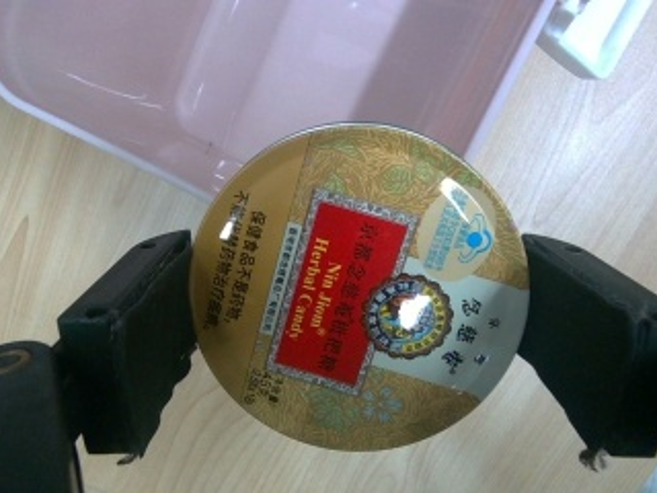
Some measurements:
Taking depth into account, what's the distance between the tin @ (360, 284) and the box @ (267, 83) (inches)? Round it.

Approx. 8 in

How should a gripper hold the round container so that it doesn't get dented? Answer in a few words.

Grip its sides gently and evenly.

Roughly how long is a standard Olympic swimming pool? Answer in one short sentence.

An Olympic swimming pool is 50 metres long.

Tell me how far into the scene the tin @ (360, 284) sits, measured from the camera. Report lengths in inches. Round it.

Approx. 3 in

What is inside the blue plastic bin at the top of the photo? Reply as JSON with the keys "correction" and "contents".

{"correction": "The bin is pale pink, not blue.", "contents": "nothing visible in the part shown"}

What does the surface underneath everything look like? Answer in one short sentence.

It is pale with a light wood-grain pattern.

